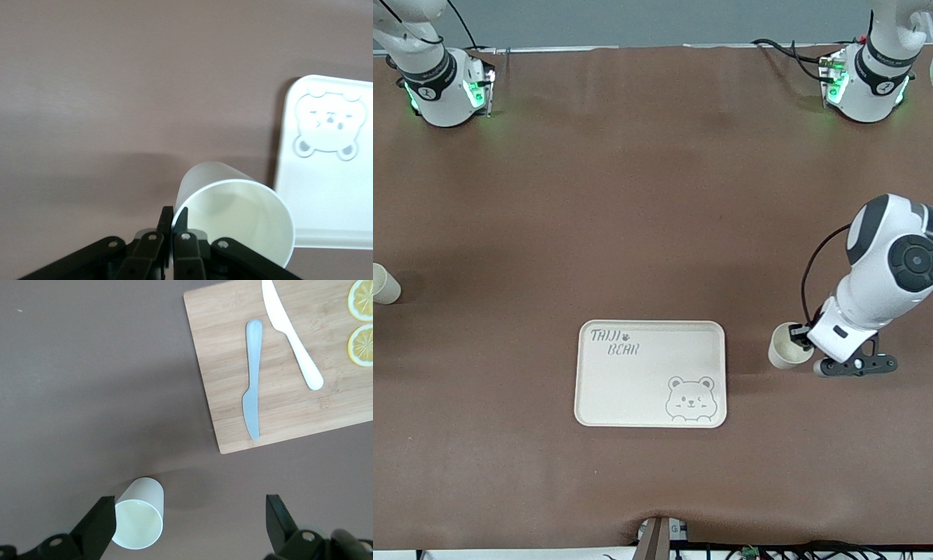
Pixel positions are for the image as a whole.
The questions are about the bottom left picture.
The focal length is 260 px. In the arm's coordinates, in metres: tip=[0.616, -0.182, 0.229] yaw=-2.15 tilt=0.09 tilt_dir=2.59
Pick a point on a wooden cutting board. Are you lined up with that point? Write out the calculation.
Wooden cutting board: at (305, 412)
Spot straight below the gripper: (198, 414)
Gap right in the picture ≈ 0.163 m
Gap up in the picture ≈ 0.001 m
Picture right, in the arm's axes = (cos(yaw), sin(yaw)) = (cos(-2.15), sin(-2.15)) = (-0.547, -0.837)
Picture up, in the arm's axes = (-sin(yaw), cos(yaw)) = (0.837, -0.547)
Move = gap right × picture right + gap up × picture up = 0.163 × (-0.547, -0.837) + 0.001 × (0.837, -0.547) = (-0.088, -0.137) m
Goal = tip + move = (0.616, -0.182) + (-0.088, -0.137) = (0.528, -0.319) m
Distance to move = √((-0.088)² + (-0.137)²) = 0.163 m
Lined up (within 0.02 m)? 0.163 ≥ 0.02, so no
